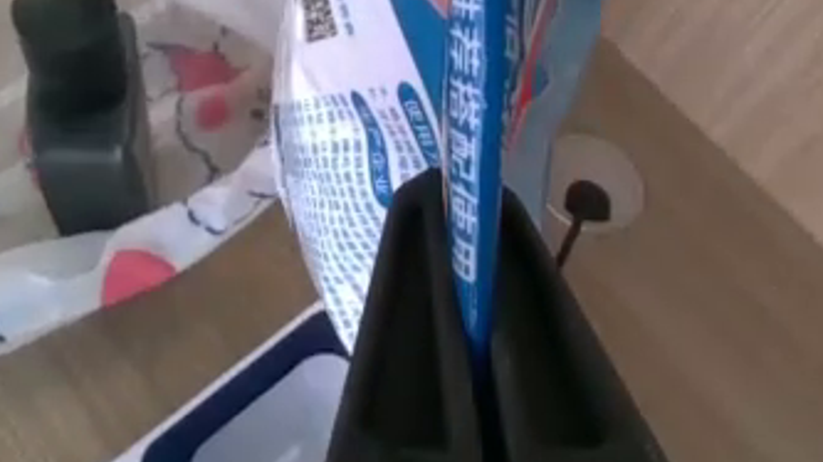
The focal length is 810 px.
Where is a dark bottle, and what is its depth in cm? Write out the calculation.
Pixel: (90, 139)
Endpoints: (29, 90), (139, 76)
Size in pixels = sqrt((139 - 29)^2 + (90 - 76)^2) = 111 px
Actual size ≈ 3.6 cm
Depth = focal length * actual size / size in pixels = 810 * 3.6 / 111 = 26.3 cm
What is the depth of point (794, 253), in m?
0.420
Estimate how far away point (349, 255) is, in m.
0.146
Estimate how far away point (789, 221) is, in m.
0.420
